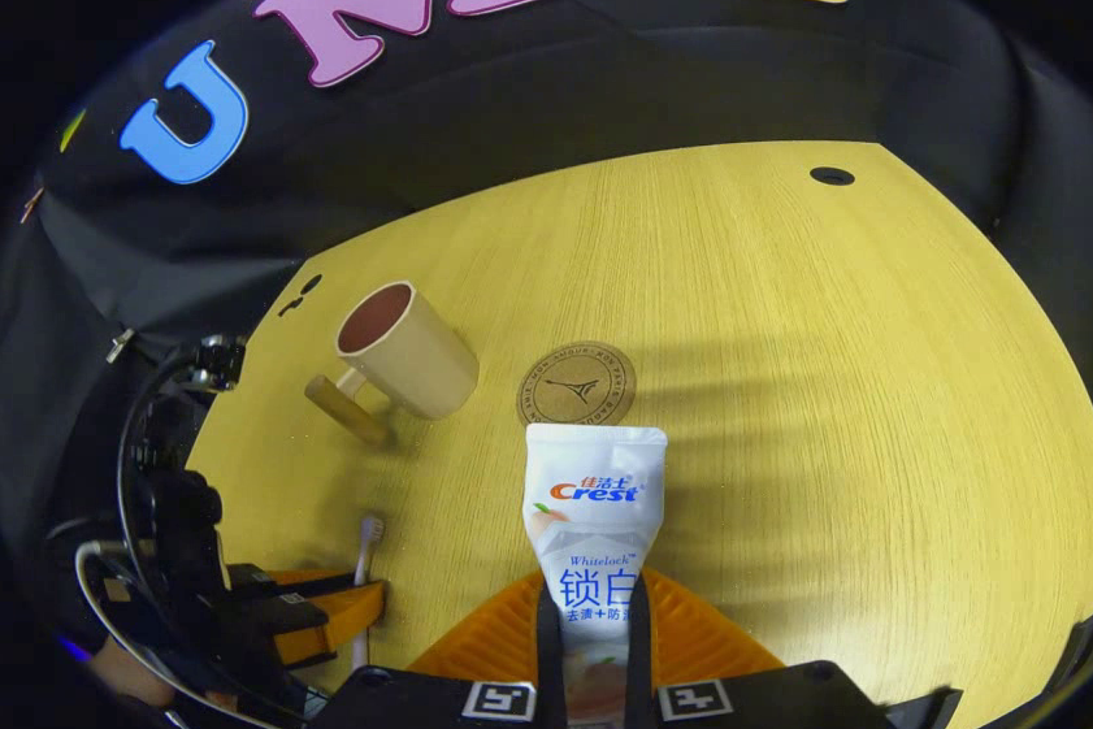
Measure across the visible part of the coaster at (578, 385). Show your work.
Physical span ≈ 8.6 cm
Edges: (524, 382), (635, 384)
Span in the image = √((635 − 524)² + (384 − 382)²) = 111 px
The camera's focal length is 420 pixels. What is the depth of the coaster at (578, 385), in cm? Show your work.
Depth = focal length × physical span ÷ span in the image = 420 × 8.6 ÷ 111 = 32.5 cm
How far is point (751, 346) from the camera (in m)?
0.276
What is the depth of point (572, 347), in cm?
32.9
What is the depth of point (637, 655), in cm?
8.5
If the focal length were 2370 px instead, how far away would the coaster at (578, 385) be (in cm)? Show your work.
Depth = focal length × physical span ÷ span in the image = 2370 × 8.6 ÷ 111 = 183.6 cm
